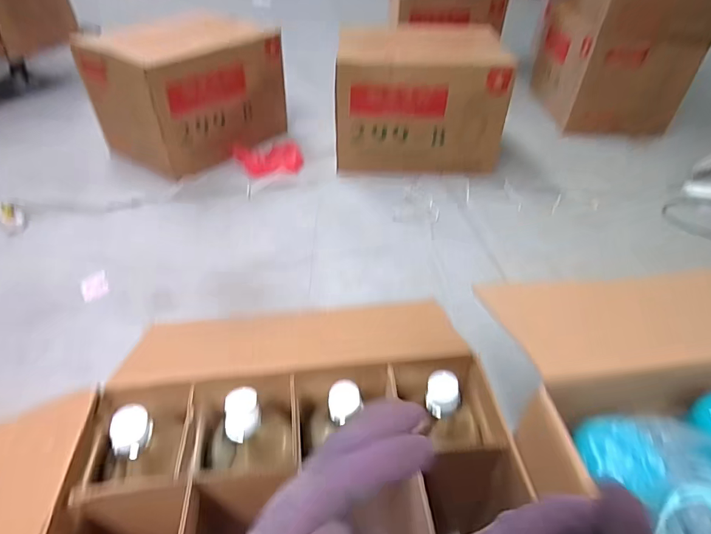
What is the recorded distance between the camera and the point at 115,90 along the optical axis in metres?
1.51

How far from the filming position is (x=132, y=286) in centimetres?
127.6

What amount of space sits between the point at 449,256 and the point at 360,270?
0.30 meters

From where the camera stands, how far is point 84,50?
56.65 inches

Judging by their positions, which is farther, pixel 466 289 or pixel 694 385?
pixel 466 289

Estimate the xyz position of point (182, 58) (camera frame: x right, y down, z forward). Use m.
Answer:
(-0.607, -0.728, 1.479)

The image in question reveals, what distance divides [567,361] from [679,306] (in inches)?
11.22

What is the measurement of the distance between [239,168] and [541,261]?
1.20 m

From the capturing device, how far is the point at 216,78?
1612mm

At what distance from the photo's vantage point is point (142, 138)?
159.7 cm

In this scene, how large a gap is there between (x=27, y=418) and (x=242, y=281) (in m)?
0.76

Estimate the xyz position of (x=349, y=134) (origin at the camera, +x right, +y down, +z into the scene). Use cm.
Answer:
(-2.3, -52.3, 167.3)

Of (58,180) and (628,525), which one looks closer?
(628,525)

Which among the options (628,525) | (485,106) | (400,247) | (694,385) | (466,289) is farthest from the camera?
(485,106)

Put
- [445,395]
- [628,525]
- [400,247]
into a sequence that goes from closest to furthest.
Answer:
[628,525] → [445,395] → [400,247]

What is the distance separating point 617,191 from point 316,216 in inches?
53.20

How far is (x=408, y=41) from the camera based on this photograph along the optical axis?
1.67 m

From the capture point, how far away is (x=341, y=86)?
156.7 centimetres

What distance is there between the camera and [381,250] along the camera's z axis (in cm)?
144.1

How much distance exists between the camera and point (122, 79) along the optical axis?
4.806 ft

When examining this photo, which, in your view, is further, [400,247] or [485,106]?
[485,106]

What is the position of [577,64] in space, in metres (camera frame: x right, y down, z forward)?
(1.068, -0.977, 2.040)

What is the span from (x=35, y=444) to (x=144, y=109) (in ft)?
4.19
